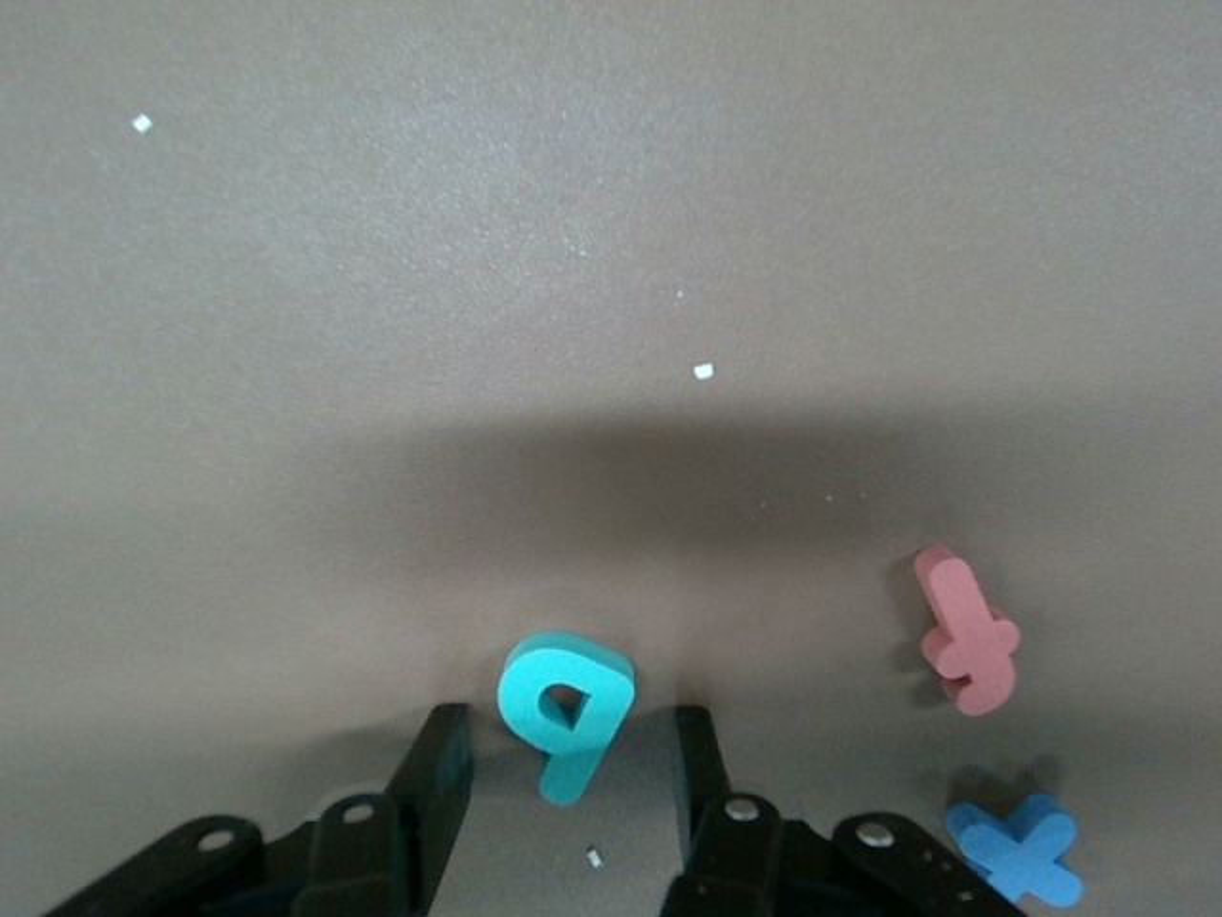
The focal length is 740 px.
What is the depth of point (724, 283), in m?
0.139
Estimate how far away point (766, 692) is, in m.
0.153
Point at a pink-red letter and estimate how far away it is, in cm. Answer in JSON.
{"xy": [965, 633], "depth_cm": 14.4}
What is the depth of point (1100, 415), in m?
0.144
